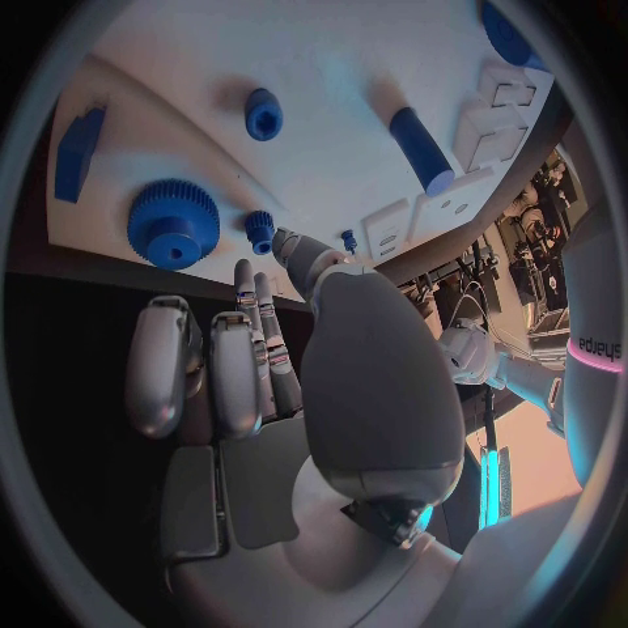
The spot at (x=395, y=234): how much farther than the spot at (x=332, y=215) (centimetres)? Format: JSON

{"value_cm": 5.3}

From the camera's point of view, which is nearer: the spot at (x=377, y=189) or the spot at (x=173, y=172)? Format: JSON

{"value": "spot at (x=173, y=172)"}

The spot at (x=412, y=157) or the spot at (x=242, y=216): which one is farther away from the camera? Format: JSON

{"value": "spot at (x=242, y=216)"}

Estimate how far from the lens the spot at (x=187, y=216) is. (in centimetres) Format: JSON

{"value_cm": 8.3}

